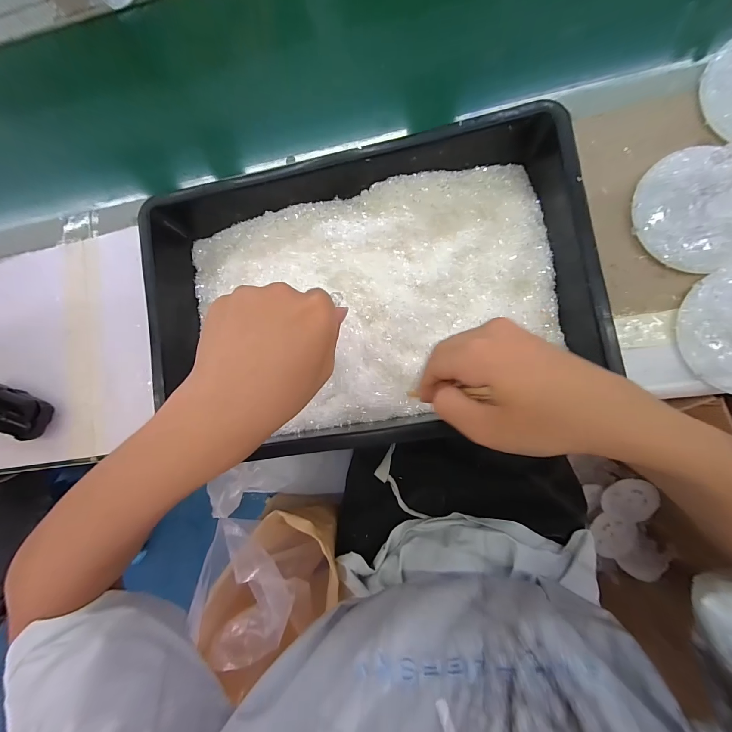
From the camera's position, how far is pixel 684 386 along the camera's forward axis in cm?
33.8

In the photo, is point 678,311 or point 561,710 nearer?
point 561,710

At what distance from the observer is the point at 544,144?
0.300m

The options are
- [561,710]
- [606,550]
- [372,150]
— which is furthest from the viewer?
[606,550]

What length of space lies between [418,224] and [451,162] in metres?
0.064

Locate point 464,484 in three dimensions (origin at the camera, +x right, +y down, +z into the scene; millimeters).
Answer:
(136, 164, 450)

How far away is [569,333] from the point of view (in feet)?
0.999

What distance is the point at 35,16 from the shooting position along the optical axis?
48.3cm

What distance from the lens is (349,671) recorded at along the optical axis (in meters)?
0.247

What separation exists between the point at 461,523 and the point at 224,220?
49.1 centimetres

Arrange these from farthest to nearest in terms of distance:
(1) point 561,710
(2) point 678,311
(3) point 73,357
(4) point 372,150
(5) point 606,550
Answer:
(5) point 606,550 > (3) point 73,357 > (2) point 678,311 > (4) point 372,150 > (1) point 561,710

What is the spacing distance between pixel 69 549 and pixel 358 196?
0.399 meters

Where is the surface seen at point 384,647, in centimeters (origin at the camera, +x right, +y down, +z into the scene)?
(1.5, 23.4, 27.0)

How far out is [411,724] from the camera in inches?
8.32

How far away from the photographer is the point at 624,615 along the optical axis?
85.5 cm

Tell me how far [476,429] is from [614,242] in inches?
11.87

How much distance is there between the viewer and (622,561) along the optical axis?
889 mm

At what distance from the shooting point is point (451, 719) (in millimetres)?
211

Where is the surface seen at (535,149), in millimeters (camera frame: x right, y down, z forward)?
(163, -208, 313)

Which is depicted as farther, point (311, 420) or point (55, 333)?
point (55, 333)

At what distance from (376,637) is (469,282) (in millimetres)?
345

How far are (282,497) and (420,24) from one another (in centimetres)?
126.6

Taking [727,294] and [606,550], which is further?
[606,550]
